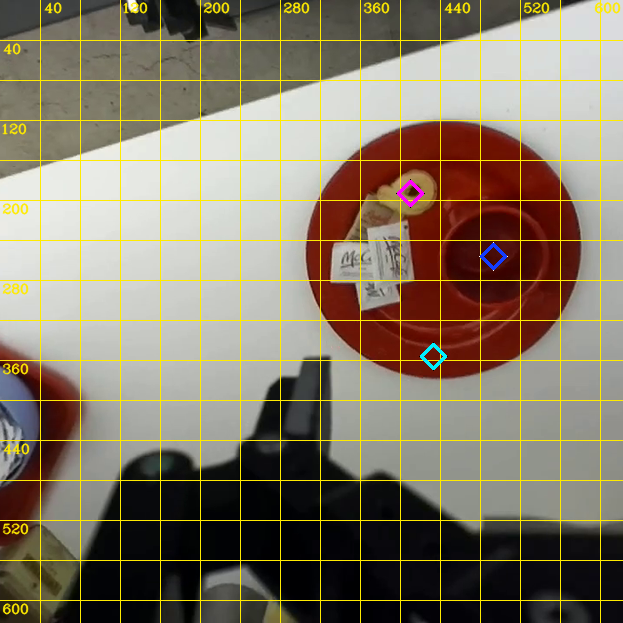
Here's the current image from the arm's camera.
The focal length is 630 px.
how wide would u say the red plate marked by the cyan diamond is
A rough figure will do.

I'd say 263 millimetres.

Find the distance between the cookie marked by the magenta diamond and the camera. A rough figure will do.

About 594 millimetres.

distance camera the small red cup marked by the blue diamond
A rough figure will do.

I'd say 611 millimetres.

